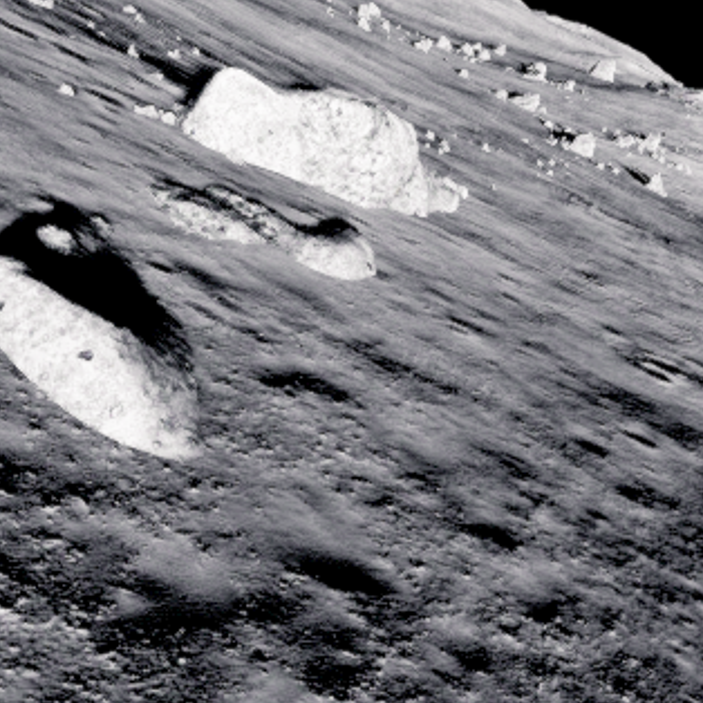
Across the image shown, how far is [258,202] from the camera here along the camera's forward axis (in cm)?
1423

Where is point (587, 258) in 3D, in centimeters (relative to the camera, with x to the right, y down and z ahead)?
(809, -318, 2430)

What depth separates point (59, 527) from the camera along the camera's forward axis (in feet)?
18.9

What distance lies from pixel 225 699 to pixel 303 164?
525 inches

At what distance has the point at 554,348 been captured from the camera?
15.2m

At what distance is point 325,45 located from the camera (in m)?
38.8

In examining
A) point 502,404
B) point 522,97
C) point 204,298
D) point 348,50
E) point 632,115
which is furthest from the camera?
point 632,115

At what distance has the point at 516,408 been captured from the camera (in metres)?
11.6

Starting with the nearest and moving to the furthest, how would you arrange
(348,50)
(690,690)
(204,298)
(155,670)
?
(155,670), (690,690), (204,298), (348,50)

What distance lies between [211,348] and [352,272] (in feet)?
15.5

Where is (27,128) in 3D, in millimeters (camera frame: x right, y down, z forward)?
(-5437, -3761, 12212)

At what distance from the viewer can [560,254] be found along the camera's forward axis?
23.3 meters

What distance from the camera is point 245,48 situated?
28503 millimetres

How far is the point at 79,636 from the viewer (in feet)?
16.5

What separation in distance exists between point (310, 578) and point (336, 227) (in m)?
9.96

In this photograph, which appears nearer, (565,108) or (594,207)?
(594,207)

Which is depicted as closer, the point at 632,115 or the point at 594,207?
the point at 594,207

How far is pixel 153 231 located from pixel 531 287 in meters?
10.8

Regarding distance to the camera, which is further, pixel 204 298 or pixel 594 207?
pixel 594 207

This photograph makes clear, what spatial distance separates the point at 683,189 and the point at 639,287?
38.2 metres

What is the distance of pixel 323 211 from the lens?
15713mm

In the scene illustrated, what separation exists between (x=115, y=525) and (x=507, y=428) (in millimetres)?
6510

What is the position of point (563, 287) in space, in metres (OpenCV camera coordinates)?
(6.00, -1.81, 20.13)
